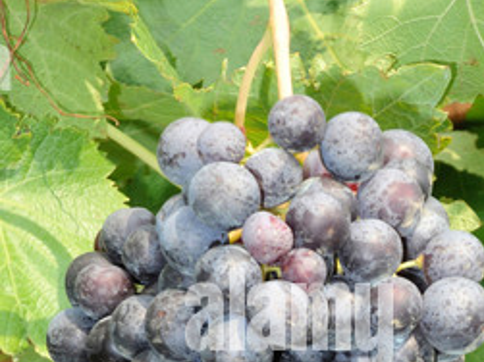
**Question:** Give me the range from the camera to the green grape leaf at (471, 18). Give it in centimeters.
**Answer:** 47.6

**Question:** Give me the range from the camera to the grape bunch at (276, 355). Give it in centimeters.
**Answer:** 37.1

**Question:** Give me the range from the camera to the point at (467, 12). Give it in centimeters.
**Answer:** 47.7

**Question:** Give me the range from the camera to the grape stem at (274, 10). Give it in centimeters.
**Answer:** 38.1

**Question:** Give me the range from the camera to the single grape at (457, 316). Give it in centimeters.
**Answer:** 36.5

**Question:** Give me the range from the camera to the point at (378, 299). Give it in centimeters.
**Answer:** 36.3

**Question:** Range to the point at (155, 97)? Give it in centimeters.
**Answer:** 50.4

